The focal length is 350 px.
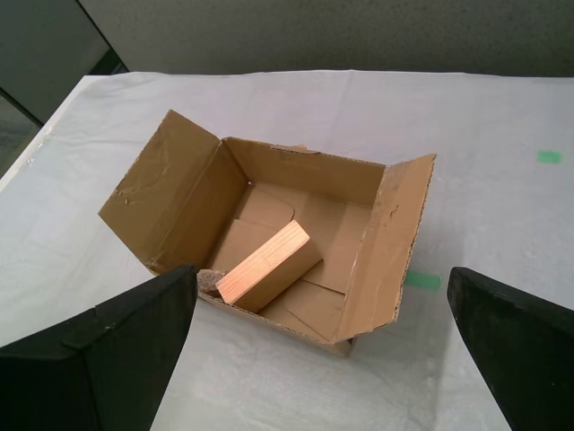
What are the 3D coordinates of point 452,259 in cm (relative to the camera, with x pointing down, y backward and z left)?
(5.1, -42.5, -19.6)

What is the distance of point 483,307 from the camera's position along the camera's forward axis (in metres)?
0.089

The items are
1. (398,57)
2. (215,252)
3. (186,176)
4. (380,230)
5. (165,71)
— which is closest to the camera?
(380,230)

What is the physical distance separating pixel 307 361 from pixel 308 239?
14.2cm

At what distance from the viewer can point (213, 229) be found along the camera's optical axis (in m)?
0.494

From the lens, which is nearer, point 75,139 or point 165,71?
point 75,139

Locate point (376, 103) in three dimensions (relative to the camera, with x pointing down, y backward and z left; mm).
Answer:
(-192, -582, -140)

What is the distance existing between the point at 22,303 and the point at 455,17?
2.941 ft

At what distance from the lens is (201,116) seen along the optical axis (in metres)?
0.678

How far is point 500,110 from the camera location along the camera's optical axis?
1.694 feet

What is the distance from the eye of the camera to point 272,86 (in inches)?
26.42

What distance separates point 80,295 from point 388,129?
54.4 cm

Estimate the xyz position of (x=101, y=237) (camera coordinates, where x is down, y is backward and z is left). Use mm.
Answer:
(32, -580, 320)

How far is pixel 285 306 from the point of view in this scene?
1.435ft

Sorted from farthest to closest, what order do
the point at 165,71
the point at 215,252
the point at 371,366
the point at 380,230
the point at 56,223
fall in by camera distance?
the point at 165,71
the point at 56,223
the point at 215,252
the point at 371,366
the point at 380,230

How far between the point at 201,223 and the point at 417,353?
0.309 metres

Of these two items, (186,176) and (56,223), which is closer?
(186,176)

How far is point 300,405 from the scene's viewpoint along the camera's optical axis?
0.381 metres

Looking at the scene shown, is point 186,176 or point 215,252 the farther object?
point 215,252

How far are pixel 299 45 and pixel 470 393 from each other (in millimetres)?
734

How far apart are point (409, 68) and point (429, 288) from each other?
530 mm

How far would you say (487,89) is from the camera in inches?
21.30

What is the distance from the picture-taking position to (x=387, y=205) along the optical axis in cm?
34.1
